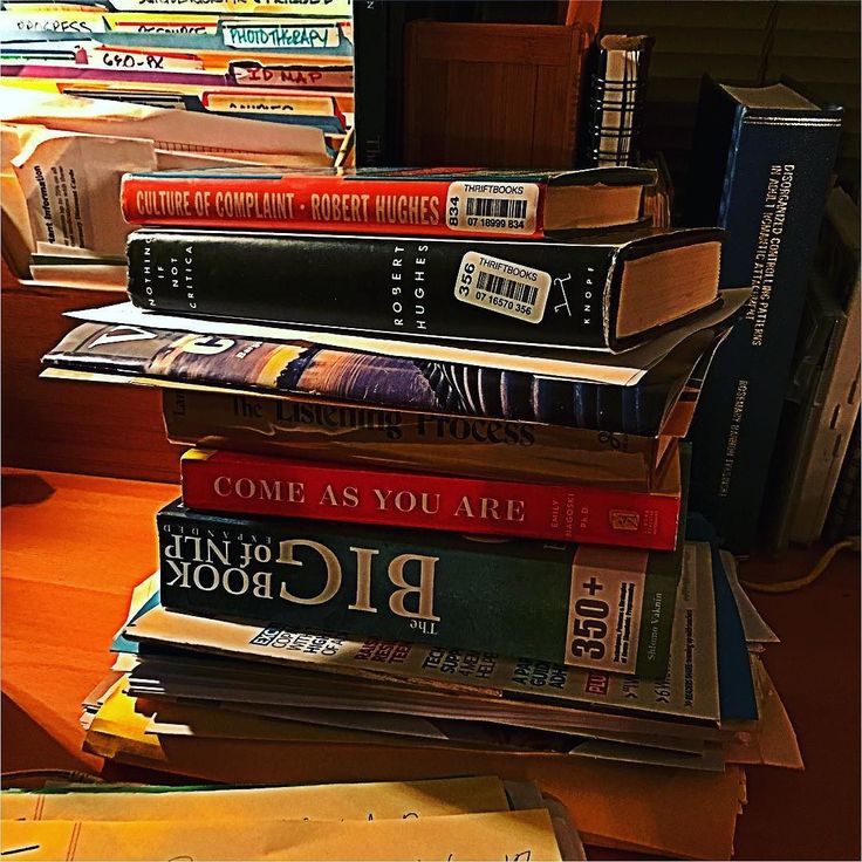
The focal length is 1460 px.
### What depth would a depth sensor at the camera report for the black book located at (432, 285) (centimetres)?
61.8

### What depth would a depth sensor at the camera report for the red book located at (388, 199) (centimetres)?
62.8

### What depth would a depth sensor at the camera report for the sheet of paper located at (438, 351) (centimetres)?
61.6

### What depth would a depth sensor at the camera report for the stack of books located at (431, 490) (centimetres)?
65.3

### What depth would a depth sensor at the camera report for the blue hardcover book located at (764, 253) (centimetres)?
78.4

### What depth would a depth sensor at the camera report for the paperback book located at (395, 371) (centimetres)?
61.7

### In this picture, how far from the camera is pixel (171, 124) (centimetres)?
83.5

